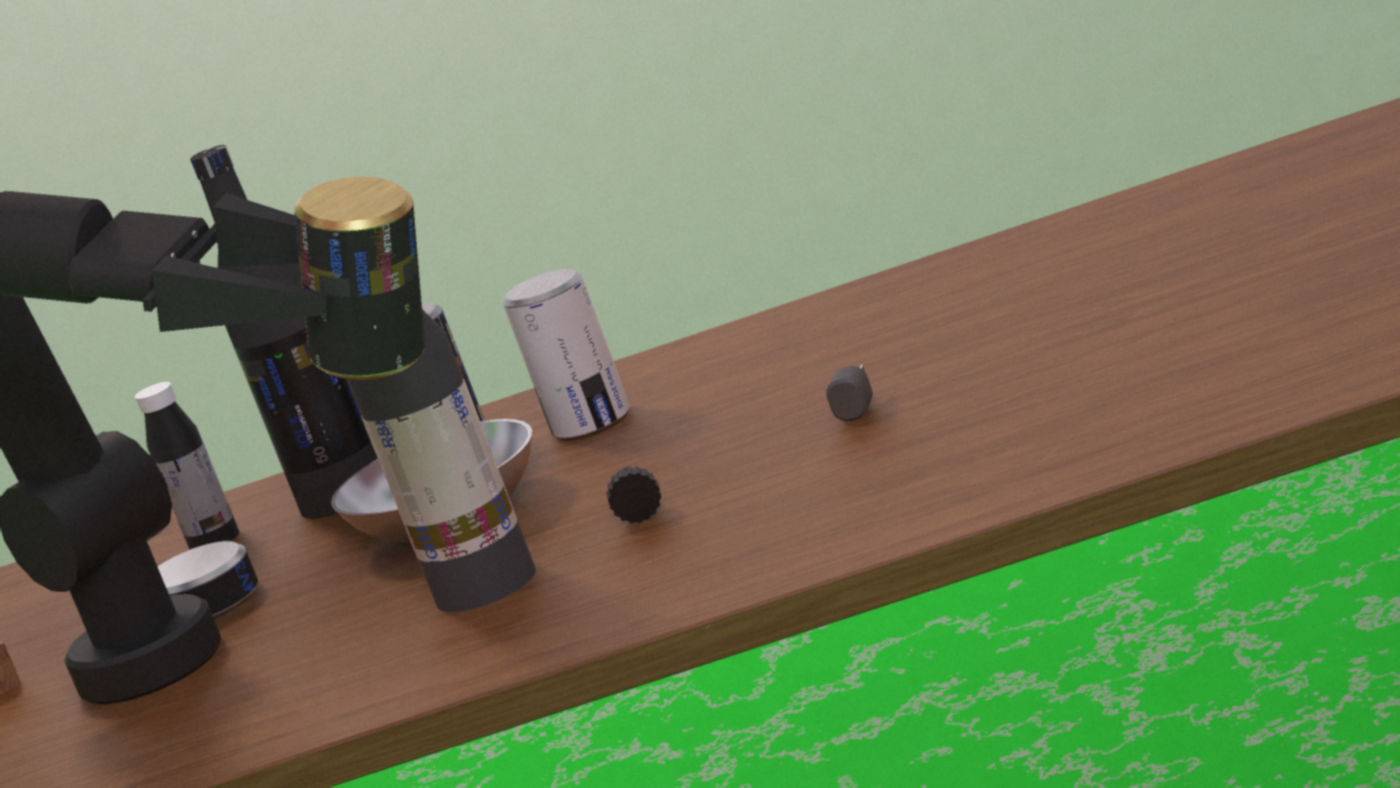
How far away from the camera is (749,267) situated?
4888 mm

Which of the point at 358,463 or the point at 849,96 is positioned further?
the point at 849,96

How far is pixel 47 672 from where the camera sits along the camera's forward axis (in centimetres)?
269.1

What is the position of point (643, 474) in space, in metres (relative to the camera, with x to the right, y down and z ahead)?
(-0.040, 0.058, 2.545)

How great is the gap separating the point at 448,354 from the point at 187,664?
0.312 metres

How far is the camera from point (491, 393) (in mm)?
5012

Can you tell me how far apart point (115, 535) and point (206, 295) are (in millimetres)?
385

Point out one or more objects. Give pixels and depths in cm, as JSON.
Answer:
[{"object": "bottle", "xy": [445, 478], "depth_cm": 247.2}]

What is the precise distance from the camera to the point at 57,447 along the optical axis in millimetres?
2537

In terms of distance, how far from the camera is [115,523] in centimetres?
254.5

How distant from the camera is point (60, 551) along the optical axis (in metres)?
2.533

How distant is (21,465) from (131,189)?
2483mm

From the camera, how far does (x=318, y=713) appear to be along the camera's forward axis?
2411 mm

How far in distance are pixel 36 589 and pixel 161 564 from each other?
21.9cm

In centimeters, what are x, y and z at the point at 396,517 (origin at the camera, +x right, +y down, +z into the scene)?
(-22.4, 9.1, 262.4)

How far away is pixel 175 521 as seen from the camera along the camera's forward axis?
2949 mm

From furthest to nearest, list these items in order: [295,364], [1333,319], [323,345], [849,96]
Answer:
[849,96], [295,364], [1333,319], [323,345]

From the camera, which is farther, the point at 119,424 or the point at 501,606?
the point at 119,424
